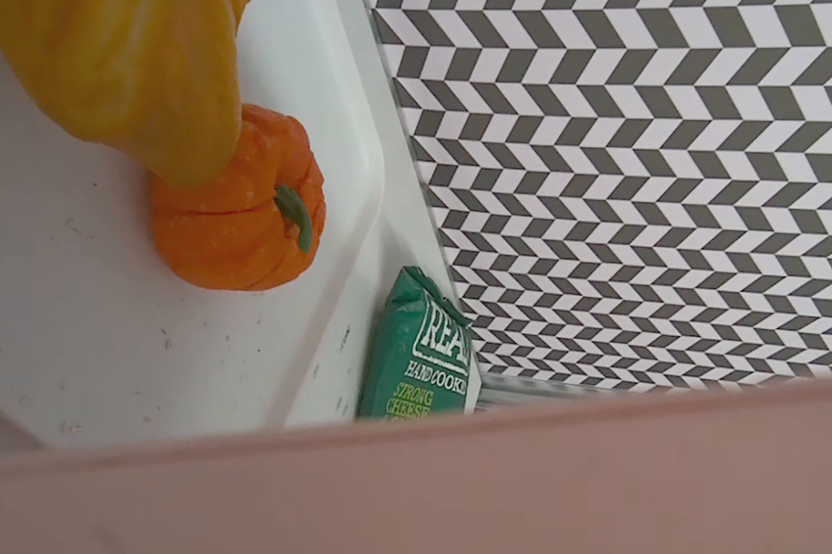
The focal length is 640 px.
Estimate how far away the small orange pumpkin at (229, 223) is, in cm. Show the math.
Real span: about 7.4 cm
Opposite edges: (170, 268), (313, 160)
Apparent span = sqrt((313 - 170)^2 + (268 - 160)^2) = 179 px
Distance from the camera = focal length * real span / apparent span = 640 * 7.4 / 179 = 26.5 cm
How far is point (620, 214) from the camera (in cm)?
51.6
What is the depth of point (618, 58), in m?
0.409
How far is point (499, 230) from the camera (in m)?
0.567
